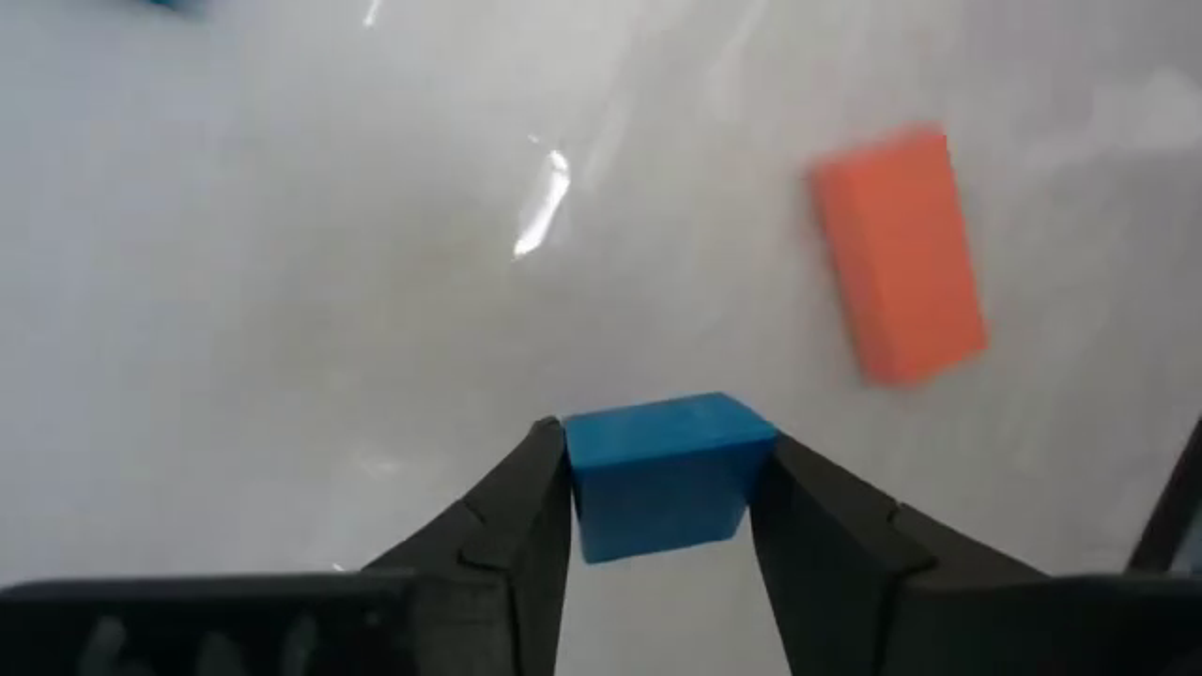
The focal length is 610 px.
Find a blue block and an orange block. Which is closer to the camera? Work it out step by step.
Blue block: pixel (665, 457), depth ≈ 8.8 cm
Orange block: pixel (887, 198), depth ≈ 15.1 cm
Compare the depths: 8.8 < 15.1
Closer to the camera: blue block
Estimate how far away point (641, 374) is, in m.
0.156
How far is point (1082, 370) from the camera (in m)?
0.196
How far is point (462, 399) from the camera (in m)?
0.145
